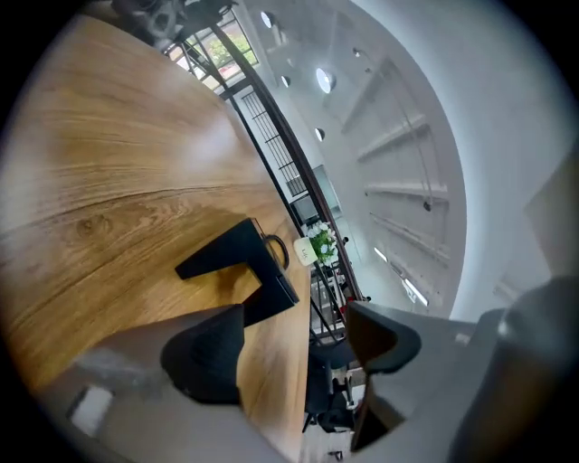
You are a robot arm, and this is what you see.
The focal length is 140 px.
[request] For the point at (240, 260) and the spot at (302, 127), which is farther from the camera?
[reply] The spot at (302, 127)
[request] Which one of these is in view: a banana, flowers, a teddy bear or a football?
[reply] Flowers
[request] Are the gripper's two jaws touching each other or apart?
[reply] Apart, with the gripper open
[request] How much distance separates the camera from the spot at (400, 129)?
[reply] Approx. 2.23 m
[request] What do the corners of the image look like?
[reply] The corners are dark, with the view fading to black around a rounded fisheye frame.
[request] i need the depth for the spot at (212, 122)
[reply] Approx. 0.34 m
